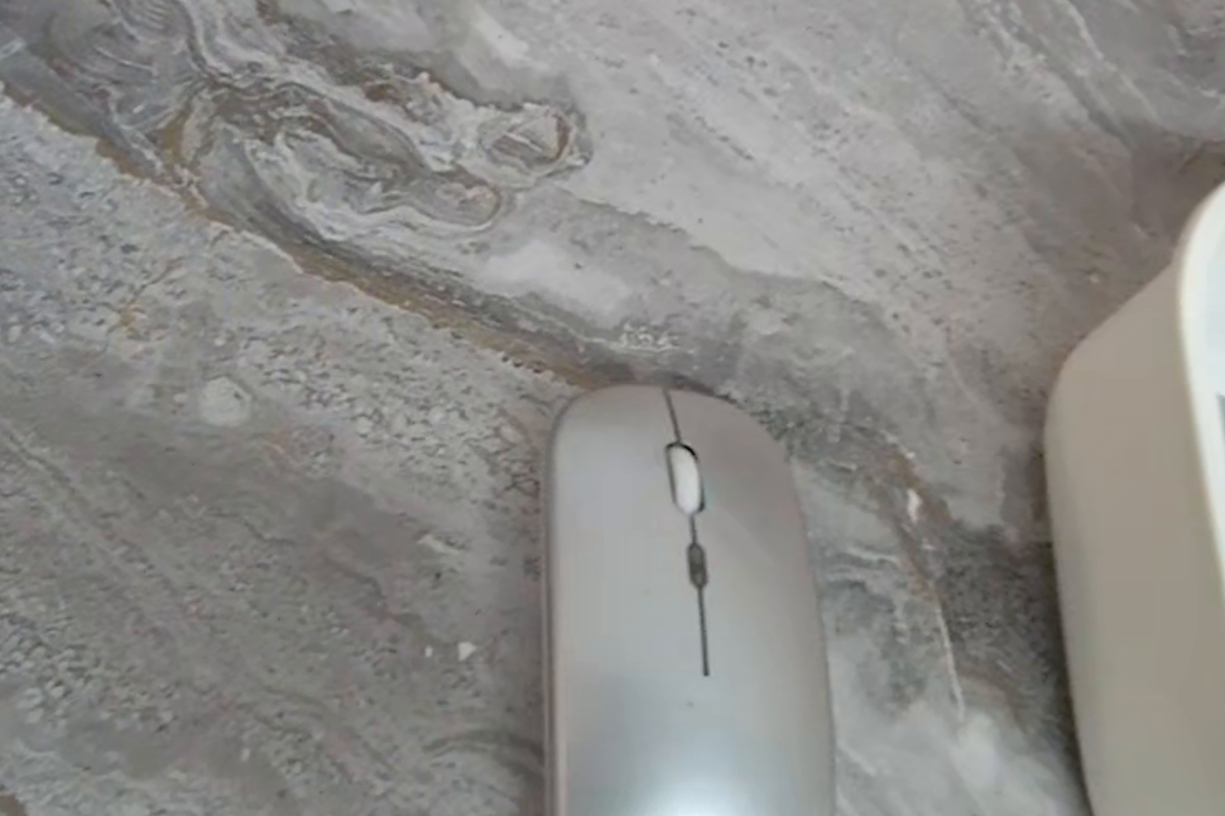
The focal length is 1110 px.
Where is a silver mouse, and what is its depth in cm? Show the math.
Position in the image: (687, 691)
Endpoints: (545, 687), (830, 685)
Span in the image = √((830 - 545)² + (687 - 685)²) = 285 px
Actual span ≈ 5.5 cm
Depth = focal length · actual span / span in the image = 1110 · 5.5 / 285 = 21.4 cm
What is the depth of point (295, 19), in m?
0.27
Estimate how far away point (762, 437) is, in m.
0.24
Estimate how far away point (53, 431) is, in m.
0.22
